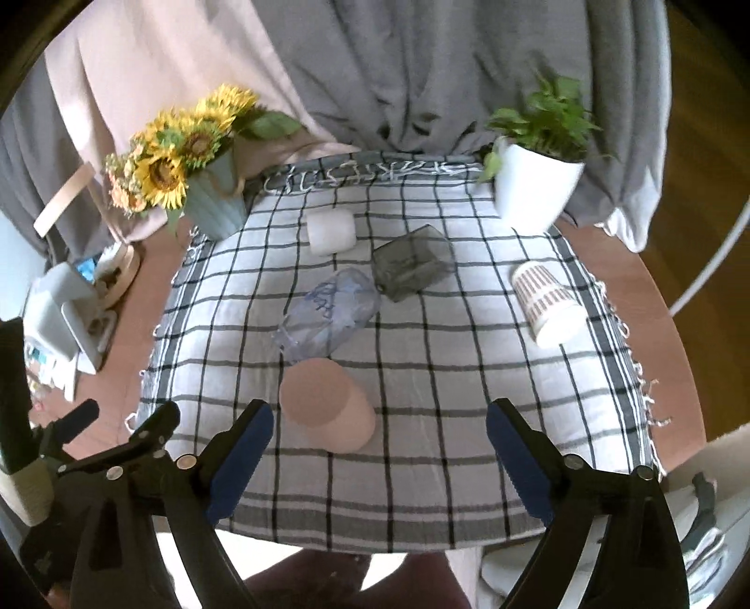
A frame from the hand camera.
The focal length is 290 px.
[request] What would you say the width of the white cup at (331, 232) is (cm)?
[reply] approximately 6.7 cm
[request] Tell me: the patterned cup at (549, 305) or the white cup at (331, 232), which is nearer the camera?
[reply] the patterned cup
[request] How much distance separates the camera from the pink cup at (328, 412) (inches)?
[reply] approximately 7.8 in
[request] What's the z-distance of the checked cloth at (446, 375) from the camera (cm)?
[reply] approximately 31.4 cm
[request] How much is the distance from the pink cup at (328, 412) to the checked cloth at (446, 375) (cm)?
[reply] approximately 16.1 cm
